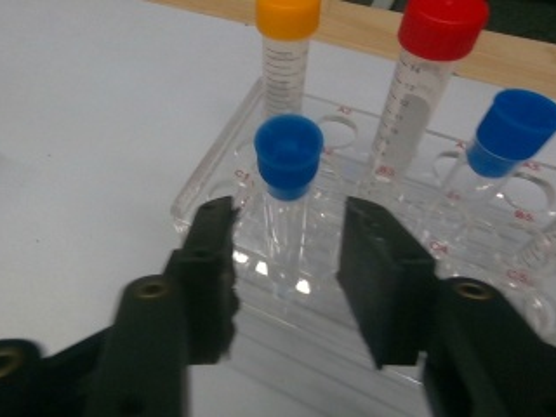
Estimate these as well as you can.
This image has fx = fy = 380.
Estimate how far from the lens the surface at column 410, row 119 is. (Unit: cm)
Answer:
~13.1 centimetres.
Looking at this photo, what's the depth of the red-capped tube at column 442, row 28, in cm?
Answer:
~10.1 centimetres.
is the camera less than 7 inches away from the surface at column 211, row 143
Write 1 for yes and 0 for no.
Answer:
0
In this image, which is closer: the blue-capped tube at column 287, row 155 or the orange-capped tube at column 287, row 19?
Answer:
The blue-capped tube.
